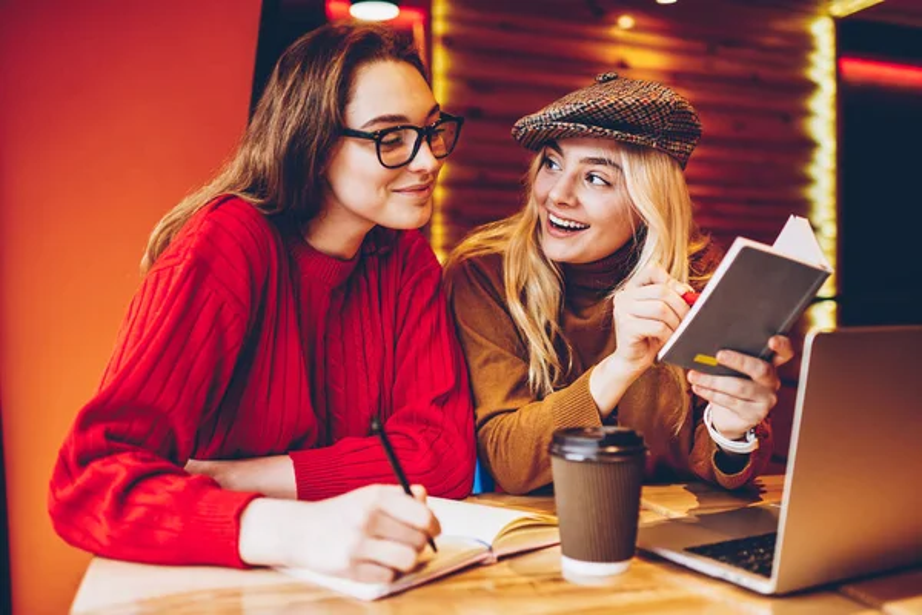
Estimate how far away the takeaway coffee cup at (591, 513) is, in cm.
91.0
